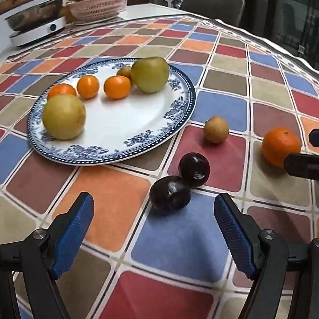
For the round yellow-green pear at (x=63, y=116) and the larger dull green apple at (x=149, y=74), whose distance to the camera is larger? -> My answer is the larger dull green apple.
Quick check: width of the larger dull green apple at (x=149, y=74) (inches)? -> Close to 1.8 inches.
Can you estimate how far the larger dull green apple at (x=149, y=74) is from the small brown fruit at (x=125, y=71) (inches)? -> My estimate is 2.0 inches.
